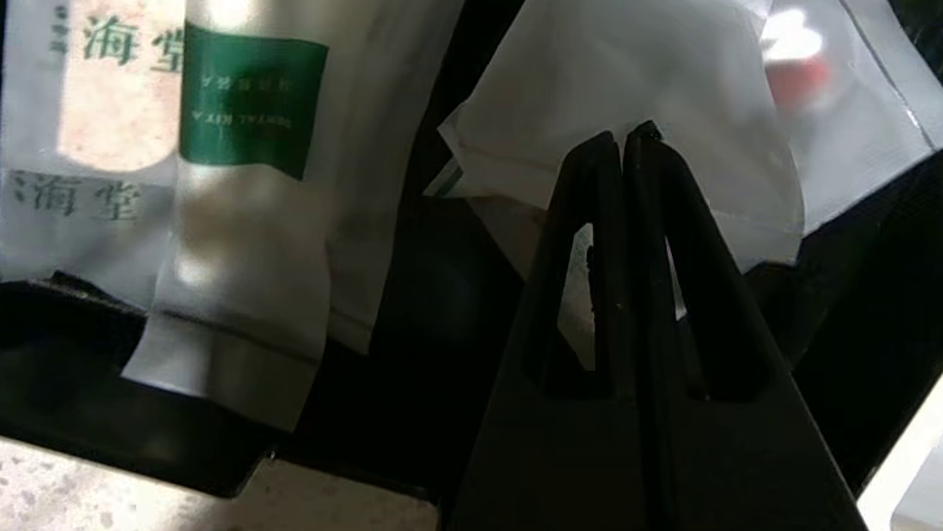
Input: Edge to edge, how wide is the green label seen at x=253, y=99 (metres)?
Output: To grasp the green label seen at x=253, y=99, the gripper must open about 0.025 m.
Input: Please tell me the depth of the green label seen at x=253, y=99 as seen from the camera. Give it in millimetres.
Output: From the lens, the green label seen at x=253, y=99 is about 150 mm away.
